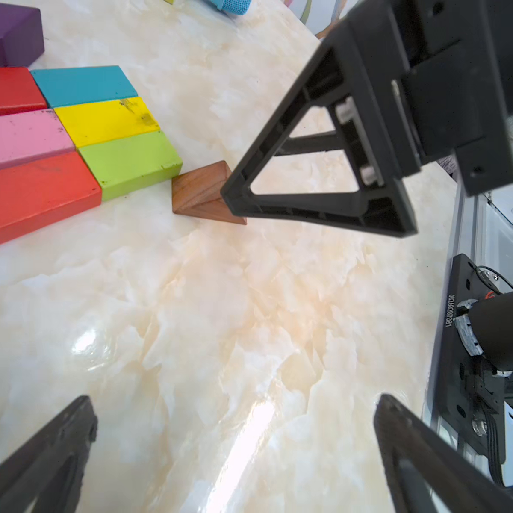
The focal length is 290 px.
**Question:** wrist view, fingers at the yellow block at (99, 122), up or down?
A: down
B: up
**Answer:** B

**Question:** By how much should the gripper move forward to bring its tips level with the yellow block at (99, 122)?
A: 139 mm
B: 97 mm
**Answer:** A

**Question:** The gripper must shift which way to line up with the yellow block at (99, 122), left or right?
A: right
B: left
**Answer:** B

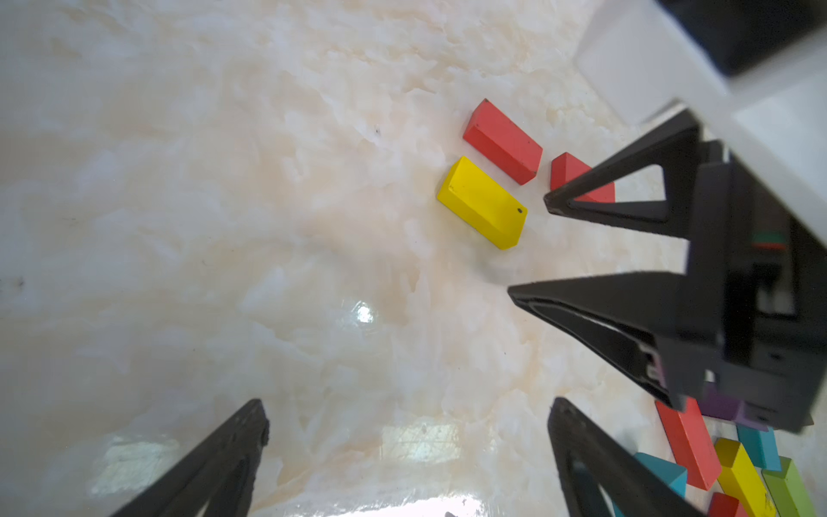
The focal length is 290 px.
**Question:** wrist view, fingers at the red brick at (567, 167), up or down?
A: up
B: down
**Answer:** A

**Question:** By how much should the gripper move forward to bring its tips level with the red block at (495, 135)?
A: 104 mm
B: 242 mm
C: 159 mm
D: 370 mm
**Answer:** C

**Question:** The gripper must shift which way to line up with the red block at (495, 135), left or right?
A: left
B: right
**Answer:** B

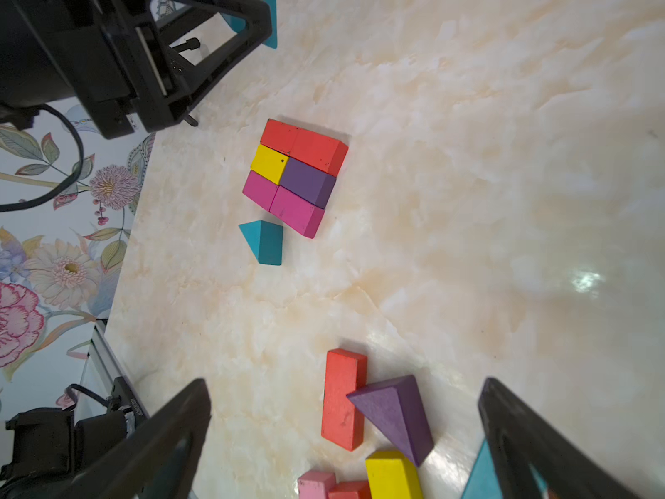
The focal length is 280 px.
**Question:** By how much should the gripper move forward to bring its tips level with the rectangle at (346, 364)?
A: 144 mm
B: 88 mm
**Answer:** B

